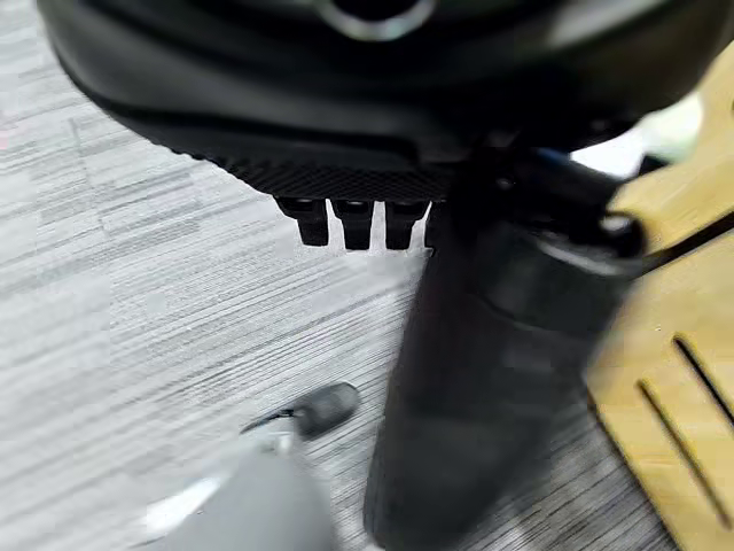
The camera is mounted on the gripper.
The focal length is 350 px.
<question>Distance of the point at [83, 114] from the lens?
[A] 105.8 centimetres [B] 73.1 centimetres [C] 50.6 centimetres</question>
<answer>B</answer>
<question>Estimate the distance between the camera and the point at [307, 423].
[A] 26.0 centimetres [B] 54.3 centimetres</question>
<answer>B</answer>
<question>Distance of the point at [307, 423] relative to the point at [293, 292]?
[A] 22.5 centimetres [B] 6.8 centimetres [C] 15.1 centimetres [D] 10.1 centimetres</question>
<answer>A</answer>
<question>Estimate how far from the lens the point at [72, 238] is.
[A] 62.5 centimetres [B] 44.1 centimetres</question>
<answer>A</answer>
